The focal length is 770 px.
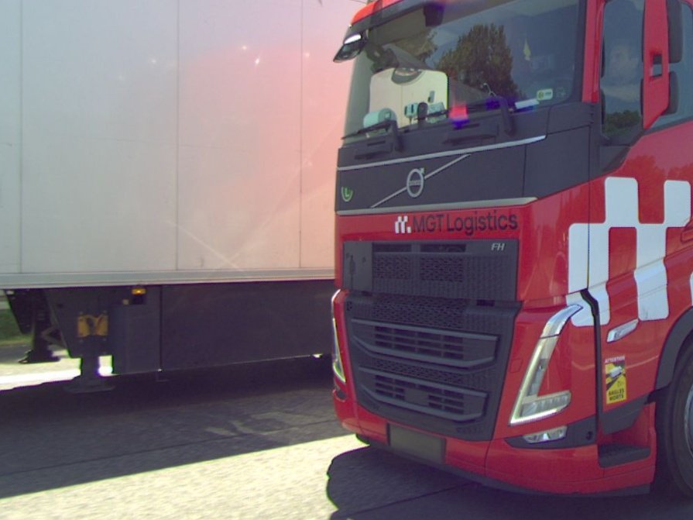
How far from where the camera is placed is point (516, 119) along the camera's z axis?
460cm

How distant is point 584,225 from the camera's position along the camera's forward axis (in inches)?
161

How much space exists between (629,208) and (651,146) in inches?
13.8

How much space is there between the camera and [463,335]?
4.96 meters

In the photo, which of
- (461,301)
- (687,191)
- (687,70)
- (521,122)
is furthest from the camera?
(461,301)

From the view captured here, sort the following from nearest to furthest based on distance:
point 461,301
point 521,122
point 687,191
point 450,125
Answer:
point 687,191 < point 521,122 < point 461,301 < point 450,125

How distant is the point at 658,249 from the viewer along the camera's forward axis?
411cm

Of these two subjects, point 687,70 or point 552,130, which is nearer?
point 687,70

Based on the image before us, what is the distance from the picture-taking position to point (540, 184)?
438 centimetres

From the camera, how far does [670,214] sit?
13.6 ft

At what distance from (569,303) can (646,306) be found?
427mm

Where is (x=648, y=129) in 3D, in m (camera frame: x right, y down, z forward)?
(1.65, -0.68, 3.98)

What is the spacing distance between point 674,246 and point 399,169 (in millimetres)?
2182

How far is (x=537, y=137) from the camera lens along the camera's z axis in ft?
14.6

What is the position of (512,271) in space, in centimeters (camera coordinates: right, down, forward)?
(102, 7, 460)

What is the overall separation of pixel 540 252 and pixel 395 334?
5.56ft

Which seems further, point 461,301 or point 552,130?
point 461,301

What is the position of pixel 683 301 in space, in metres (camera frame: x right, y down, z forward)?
(1.93, 0.23, 4.18)

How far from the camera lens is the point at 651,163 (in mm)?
4062

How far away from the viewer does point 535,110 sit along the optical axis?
174 inches

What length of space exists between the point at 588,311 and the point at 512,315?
59 centimetres

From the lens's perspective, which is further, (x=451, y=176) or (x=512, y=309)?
(x=451, y=176)

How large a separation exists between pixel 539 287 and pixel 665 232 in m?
0.78
